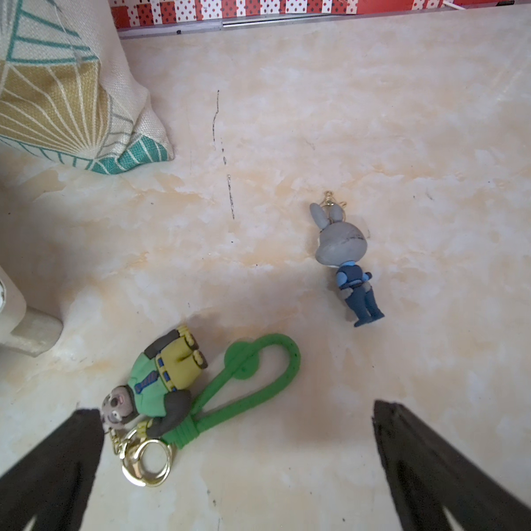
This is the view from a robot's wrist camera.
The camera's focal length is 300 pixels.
To tow the grey rabbit charm located at <340, 249> over to the green-looped keychain located at <243, 352>, which way should the robot drag it, right or left?
=> left
Which has fewer pixel columns between it and the image's left edge: the grey rabbit charm located at <340, 249> or the green-looped keychain located at <243, 352>?
=> the green-looped keychain
